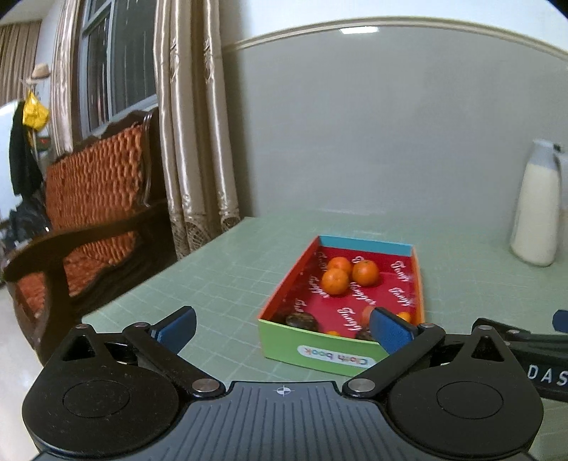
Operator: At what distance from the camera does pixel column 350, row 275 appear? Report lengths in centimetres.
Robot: 40.5 centimetres
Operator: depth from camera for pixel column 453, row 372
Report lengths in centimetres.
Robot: 5.7 centimetres
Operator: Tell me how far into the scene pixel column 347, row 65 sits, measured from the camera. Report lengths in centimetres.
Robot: 53.7 centimetres
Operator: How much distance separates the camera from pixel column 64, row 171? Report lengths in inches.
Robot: 45.2 inches
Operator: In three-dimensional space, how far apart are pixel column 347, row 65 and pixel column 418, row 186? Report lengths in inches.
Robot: 13.7 inches
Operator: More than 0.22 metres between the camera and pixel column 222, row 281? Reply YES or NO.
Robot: YES
